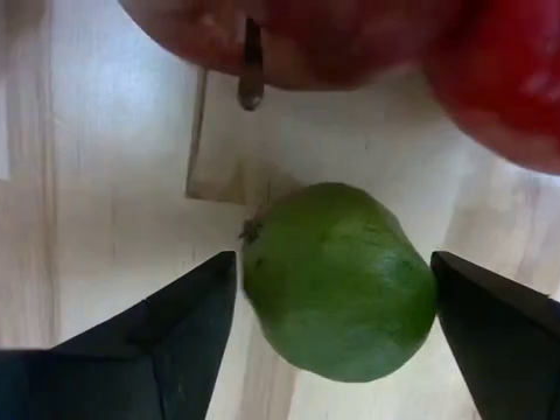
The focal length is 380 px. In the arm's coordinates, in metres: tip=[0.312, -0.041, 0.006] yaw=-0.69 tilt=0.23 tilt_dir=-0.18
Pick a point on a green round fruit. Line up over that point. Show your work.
Green round fruit: pixel (337, 280)
Where the gripper would land: (344, 271)
Error right in the picture ≈ -0.009 m
Error up in the picture ≈ 0.008 m (as if seen from straight overhead; perspective puts the point's pixel below the landing spot)
Picture right, in the arm's axes = (cos(yaw), sin(yaw)) = (cos(-0.69), sin(-0.69)) = (0.771, -0.637)
Picture up, in the arm's axes = (-sin(yaw), cos(yaw)) = (0.637, 0.771)
Move = error right * picture right + error up * picture up = -0.009 * (0.771, -0.637) + 0.008 * (0.637, 0.771) = (-0.002, 0.012) m
New position = tip + move = (0.312, -0.041) + (-0.002, 0.012) = (0.310, -0.029) m
Length of the move = sqrt((-0.002)^2 + 0.012^2) = 0.012 m
Already lined up (within 0.02 m)? 0.012 < 0.02, so yes
